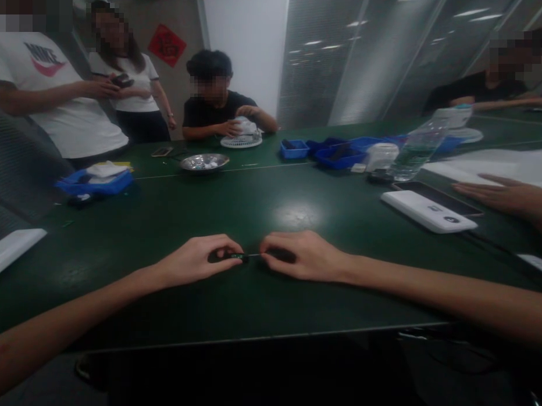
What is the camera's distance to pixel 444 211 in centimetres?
46.5

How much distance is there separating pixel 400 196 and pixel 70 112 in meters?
1.284

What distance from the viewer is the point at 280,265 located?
0.291m

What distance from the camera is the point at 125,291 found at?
209 mm

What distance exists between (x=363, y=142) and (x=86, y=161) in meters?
1.366

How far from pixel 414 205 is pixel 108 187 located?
855 mm

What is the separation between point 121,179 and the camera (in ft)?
1.754

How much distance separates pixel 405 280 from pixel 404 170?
0.474 m

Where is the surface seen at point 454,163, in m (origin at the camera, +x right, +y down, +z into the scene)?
(0.592, -0.178, 0.759)

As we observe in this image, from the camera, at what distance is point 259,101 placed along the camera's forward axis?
325.3 cm

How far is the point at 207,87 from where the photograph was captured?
95.5 centimetres

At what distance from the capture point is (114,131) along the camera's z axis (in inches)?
31.75

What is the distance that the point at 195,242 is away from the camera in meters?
0.275

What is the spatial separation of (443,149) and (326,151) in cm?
43.9

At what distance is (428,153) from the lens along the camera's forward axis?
59.0 centimetres

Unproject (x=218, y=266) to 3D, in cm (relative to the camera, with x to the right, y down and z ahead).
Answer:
(-8.4, 13.5, 28.1)

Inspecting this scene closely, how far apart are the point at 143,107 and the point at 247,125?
1209 mm

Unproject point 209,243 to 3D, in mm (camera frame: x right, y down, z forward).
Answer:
(-100, 89, 283)
